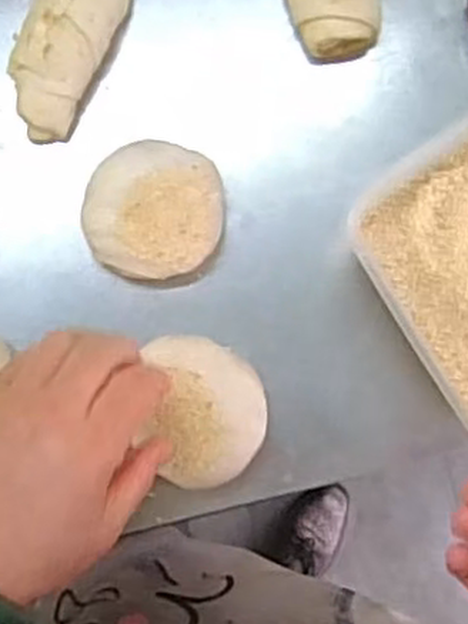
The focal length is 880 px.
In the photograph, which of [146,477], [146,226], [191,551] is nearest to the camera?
[146,477]

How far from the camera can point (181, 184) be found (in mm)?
471

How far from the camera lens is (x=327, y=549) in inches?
47.76

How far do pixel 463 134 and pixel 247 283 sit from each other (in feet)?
0.472

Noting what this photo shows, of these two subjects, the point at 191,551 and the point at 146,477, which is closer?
the point at 146,477

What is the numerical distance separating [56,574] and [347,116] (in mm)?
291

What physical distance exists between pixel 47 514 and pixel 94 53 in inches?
10.04

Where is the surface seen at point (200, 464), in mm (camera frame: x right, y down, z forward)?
(-17, 78, 466)

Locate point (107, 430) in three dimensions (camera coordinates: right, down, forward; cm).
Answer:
(-5.4, 5.0, 38.5)

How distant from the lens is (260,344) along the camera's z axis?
0.493 m

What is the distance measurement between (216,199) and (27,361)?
0.140 meters

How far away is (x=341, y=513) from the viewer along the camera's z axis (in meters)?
1.219

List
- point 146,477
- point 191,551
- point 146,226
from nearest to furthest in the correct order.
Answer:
point 146,477 < point 146,226 < point 191,551

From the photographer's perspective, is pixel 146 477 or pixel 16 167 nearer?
pixel 146 477

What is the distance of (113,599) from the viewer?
0.651 meters

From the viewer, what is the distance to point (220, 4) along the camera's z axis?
513 mm

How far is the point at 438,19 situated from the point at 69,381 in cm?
30.0

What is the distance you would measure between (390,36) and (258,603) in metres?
0.379

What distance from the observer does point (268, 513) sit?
1.227m

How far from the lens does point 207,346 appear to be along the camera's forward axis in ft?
1.551

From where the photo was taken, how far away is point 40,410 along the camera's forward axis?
38.1 cm

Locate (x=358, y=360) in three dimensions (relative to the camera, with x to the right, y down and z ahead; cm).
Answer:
(7.0, 2.6, 49.2)
